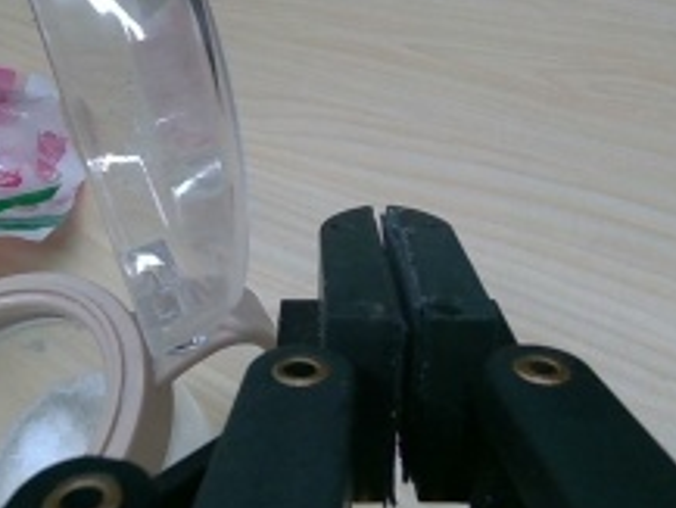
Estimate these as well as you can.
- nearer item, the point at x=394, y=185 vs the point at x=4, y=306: the point at x=4, y=306
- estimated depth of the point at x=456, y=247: 0.096 m
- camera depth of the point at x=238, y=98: 0.353 m
